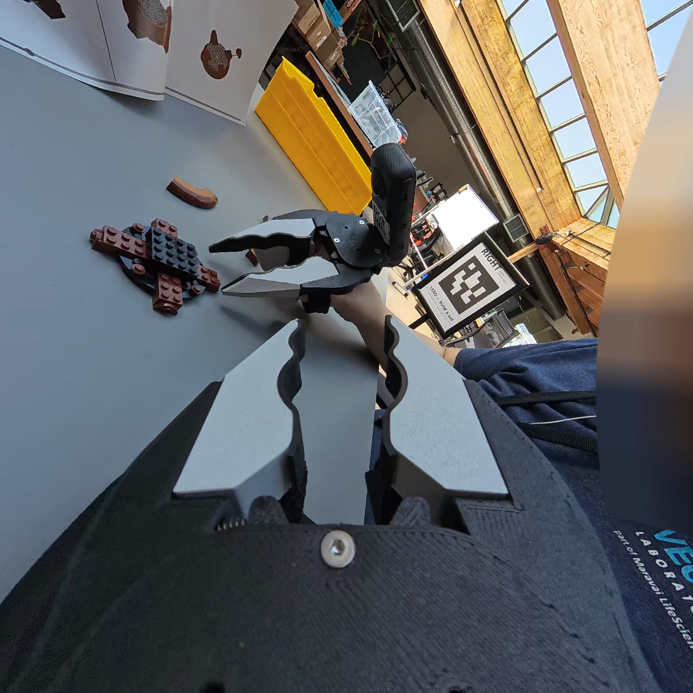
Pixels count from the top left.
1. Need depth of pixel (85, 127) from the camera.
23.1 centimeters
2. Need depth of pixel (619, 532) from the camera.
19.9 centimeters
3. Need depth of pixel (302, 13) from the camera.
303.1 centimeters
4. Need depth of pixel (548, 380) from the camera.
36.1 centimeters
5. Need depth of pixel (194, 340) from the camera.
21.7 centimeters
6. Need depth of pixel (349, 330) from the camera.
44.4 centimeters
7. Distance of pixel (185, 223) from the lens?
26.9 centimeters
8. how far between pixel (194, 340) and pixel (85, 127)
19.5 centimeters
